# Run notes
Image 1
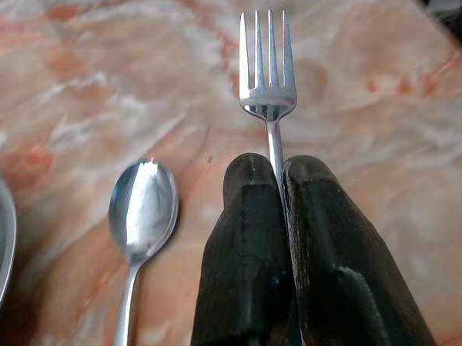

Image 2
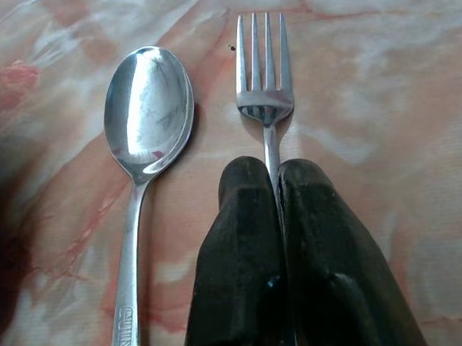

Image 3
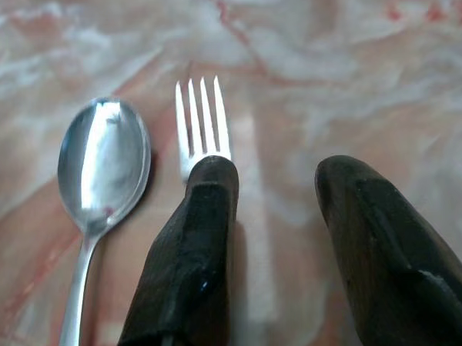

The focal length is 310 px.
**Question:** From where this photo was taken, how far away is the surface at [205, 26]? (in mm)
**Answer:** 188 millimeters

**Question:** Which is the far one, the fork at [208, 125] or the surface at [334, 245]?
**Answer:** the fork at [208, 125]

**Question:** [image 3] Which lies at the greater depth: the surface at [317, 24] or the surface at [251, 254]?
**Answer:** the surface at [317, 24]

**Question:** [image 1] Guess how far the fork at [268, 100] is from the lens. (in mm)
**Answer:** 124 millimeters

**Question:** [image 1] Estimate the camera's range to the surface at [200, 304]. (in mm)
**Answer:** 58 millimeters

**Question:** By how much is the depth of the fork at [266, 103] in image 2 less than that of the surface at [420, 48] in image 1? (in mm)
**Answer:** 122 millimeters

